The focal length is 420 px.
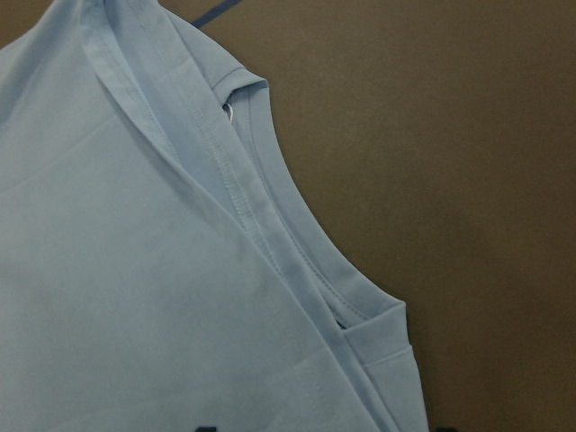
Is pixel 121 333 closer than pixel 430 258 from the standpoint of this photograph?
No

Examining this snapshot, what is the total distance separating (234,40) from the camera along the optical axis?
29.3 cm

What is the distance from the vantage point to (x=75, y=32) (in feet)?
1.10

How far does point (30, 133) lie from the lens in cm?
31.4

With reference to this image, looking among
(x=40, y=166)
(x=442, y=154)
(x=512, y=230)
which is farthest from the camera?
(x=40, y=166)

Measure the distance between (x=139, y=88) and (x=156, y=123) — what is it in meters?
0.04

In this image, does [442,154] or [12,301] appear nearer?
[442,154]

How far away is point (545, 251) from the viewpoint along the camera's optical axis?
18.7 centimetres

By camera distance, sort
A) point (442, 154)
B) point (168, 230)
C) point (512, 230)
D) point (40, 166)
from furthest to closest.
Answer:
point (40, 166) > point (168, 230) > point (442, 154) > point (512, 230)

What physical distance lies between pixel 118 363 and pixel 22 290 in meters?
0.09

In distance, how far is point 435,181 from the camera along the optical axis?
21.4 centimetres

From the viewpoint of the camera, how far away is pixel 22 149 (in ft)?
1.02

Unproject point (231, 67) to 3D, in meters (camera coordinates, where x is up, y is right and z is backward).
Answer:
(0.098, -0.038, -0.275)

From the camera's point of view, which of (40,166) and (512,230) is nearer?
(512,230)

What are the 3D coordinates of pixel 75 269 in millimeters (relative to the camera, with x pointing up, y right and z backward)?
(-34, -132, -257)

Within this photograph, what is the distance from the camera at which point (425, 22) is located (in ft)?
0.82

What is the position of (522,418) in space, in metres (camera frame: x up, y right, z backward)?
(-0.082, 0.094, -0.167)

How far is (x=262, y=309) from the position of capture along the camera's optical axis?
211 millimetres

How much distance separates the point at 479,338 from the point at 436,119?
11.5 centimetres

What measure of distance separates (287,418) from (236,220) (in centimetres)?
10.2

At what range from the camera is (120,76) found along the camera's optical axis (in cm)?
29.3

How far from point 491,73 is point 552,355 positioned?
0.479 ft

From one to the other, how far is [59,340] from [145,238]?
0.249 ft
